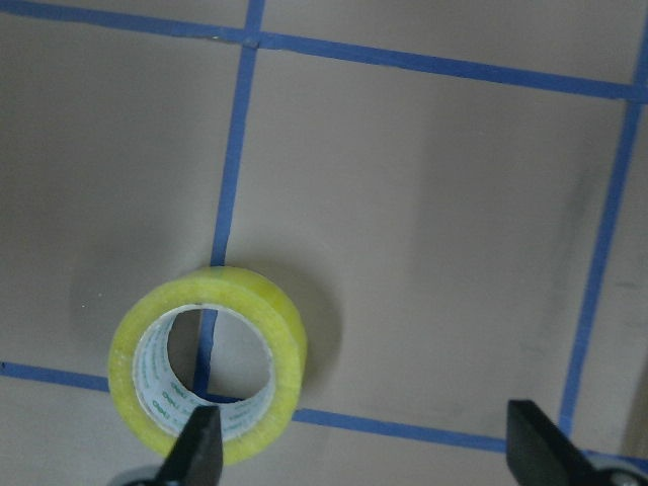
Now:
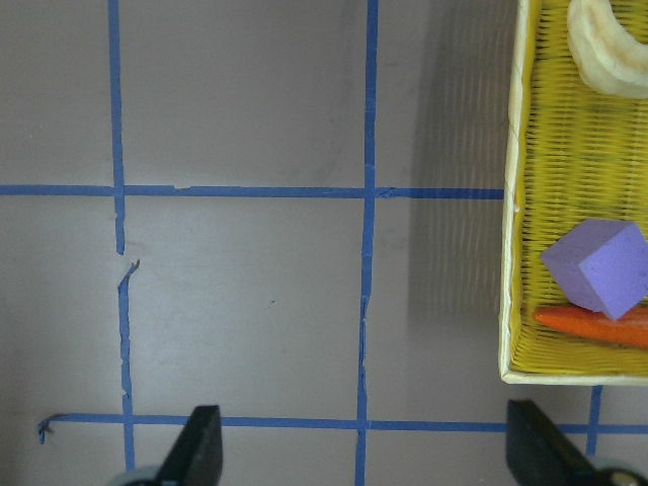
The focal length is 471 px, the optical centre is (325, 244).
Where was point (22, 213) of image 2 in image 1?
[53, 407]
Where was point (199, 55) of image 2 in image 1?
[348, 230]
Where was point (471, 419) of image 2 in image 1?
out of view
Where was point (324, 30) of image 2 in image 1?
[536, 223]
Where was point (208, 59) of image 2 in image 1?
[359, 237]
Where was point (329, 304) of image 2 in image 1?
out of view
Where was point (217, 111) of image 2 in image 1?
[360, 312]
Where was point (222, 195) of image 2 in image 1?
[346, 428]
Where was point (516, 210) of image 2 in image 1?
out of view
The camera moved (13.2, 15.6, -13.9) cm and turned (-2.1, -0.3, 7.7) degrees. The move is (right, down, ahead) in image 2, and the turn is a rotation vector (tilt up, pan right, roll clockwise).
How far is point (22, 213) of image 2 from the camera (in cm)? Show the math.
Match in image 1: (53, 407)
Lens distortion: small
Without the rotation = (53, 407) rotated by (2.1, 0.3, -7.7) degrees = (83, 422)
Disparity in y = 422 - 213 = 209 px
Pixels from centre = 422 - 244 = 178 px
Depth = (focal length * move down - pixels from centre * move ahead) / disparity = (471 * 15.6 - 178 * (-13.9)) / 209 = (7347.6 - (-2474.2)) / 209 = 9821.8 / 209 = 47.0 cm
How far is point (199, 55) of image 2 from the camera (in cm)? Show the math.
Match in image 1: (348, 230)
Lens distortion: small
Without the rotation = (348, 230) rotated by (2.1, 0.3, -7.7) degrees = (347, 210)
Disparity in y = 210 - 55 = 155 px
Pixels from centre = 210 - 244 = -34 px
Depth = (focal length * move down - pixels from centre * move ahead) / disparity = (471 * 15.6 - (-34) * (-13.9)) / 155 = (7347.6 - 472.6) / 155 = 6875 / 155 = 44.4 cm
